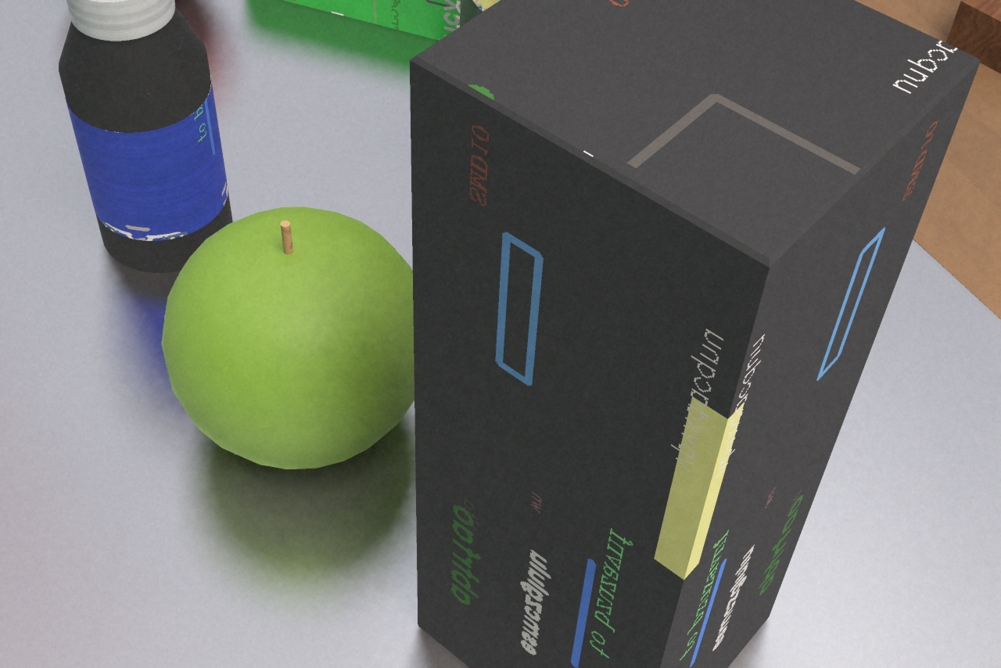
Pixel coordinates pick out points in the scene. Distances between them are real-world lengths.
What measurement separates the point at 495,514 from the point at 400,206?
0.198 metres

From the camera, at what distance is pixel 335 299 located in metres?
0.348

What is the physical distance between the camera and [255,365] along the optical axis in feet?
1.129

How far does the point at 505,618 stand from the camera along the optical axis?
319mm

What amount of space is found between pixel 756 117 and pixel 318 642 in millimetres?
206

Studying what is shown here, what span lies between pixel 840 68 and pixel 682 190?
0.139 feet

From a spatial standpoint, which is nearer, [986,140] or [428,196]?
[428,196]

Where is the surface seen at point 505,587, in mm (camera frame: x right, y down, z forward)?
(1, 59, 309)

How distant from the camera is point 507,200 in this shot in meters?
0.223

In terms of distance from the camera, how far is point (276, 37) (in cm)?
52.8

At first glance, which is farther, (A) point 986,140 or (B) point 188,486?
(A) point 986,140

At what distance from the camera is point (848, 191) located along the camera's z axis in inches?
7.96

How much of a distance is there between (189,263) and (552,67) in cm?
17.7

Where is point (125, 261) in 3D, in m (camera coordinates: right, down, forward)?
(-0.124, -0.024, 0.441)

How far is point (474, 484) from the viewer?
0.290 metres

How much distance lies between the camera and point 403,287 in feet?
1.196

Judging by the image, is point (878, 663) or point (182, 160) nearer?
point (878, 663)
